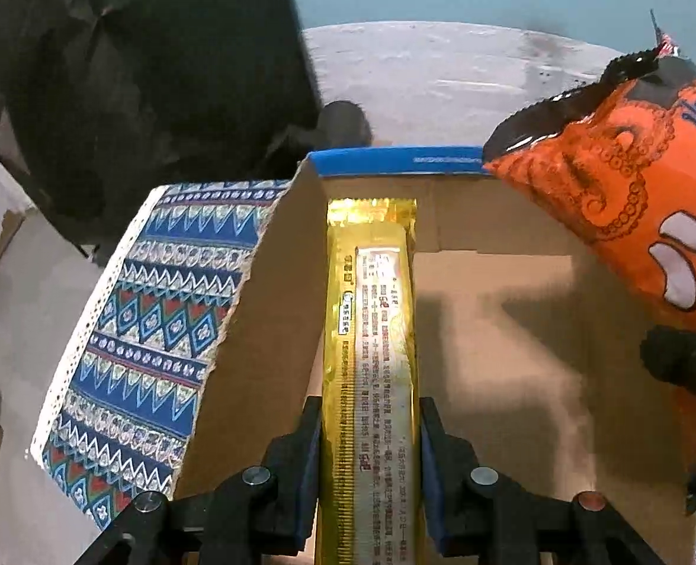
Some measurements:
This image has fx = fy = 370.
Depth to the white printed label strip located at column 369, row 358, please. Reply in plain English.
The white printed label strip located at column 369, row 358 lies at roughly 11.1 cm from the camera.

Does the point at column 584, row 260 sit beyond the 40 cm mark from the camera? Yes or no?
no

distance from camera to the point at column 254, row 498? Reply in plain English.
The point at column 254, row 498 is at a depth of 6.6 cm.

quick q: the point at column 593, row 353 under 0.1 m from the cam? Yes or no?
no

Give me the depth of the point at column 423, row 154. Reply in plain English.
Relative to the camera, the point at column 423, row 154 sits at a depth of 24.8 cm.

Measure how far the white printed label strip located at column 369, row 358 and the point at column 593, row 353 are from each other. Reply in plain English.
From the white printed label strip located at column 369, row 358 to the point at column 593, row 353 it is 21.1 cm.

